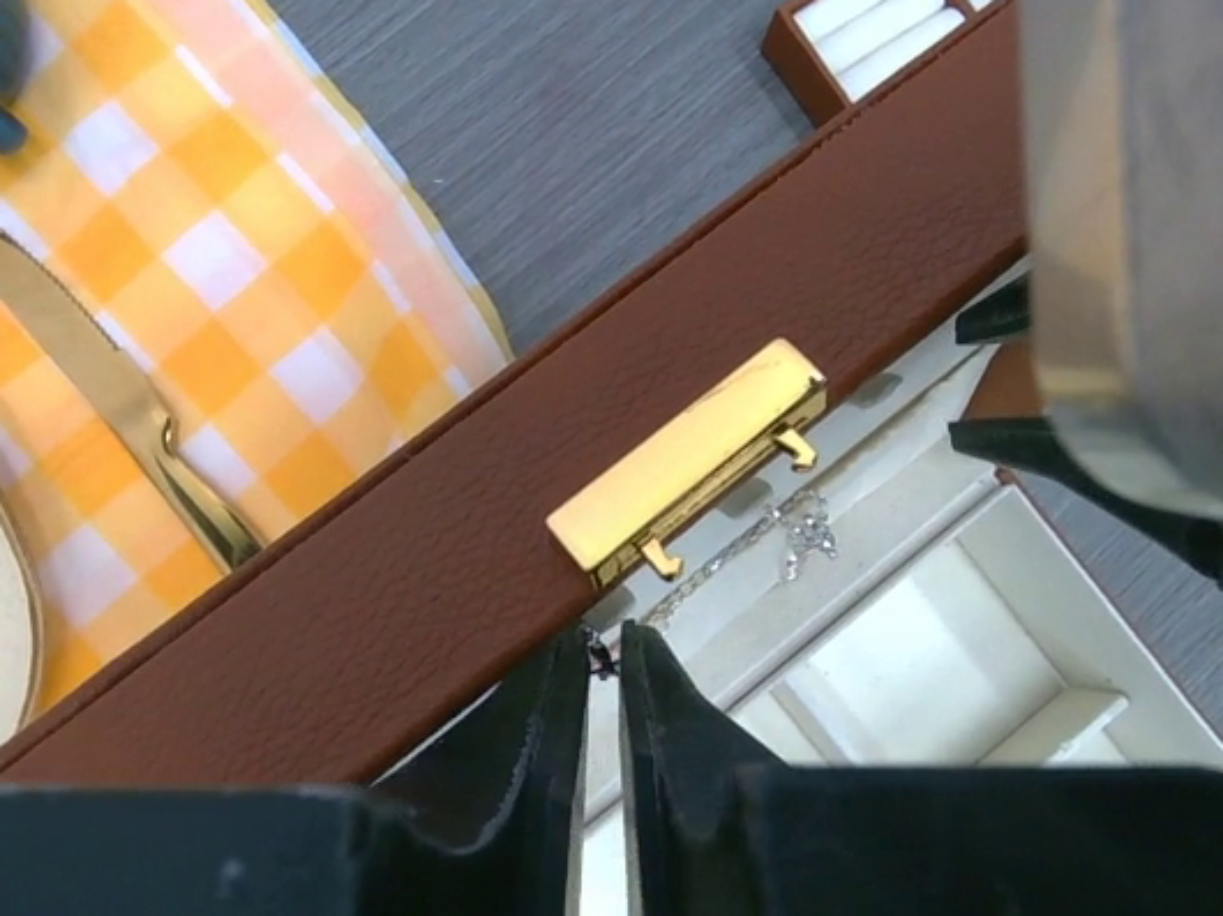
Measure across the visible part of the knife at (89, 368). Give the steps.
Actual span ≈ 1.9 cm
Endpoints: (72, 382), (116, 346)
Span in pixels = √((116 − 72)² + (382 − 346)²) = 57 px
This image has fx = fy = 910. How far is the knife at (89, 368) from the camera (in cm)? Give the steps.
Distance = focal length × actual span ÷ span in pixels = 910 × 1.9 ÷ 57 = 30.3 cm
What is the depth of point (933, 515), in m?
0.273
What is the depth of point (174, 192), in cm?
30.5
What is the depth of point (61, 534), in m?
0.294
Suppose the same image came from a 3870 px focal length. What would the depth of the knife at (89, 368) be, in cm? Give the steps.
Distance = focal length × actual span ÷ span in pixels = 3870 × 1.9 ÷ 57 = 129.0 cm
